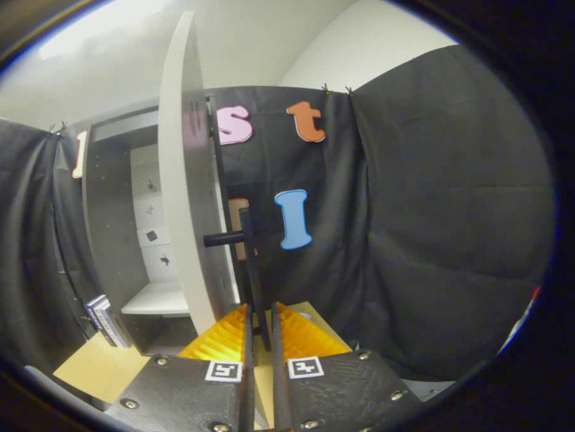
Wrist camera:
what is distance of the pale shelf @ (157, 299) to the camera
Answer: 468 mm.
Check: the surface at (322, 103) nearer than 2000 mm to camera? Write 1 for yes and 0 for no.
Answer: 1
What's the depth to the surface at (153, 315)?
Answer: 569 mm.
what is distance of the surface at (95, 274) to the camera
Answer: 643 mm.
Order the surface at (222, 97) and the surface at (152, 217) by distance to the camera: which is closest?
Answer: The surface at (152, 217).
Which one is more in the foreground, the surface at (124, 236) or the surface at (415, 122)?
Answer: The surface at (124, 236).
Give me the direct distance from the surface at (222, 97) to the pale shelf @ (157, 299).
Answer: 1026 mm.
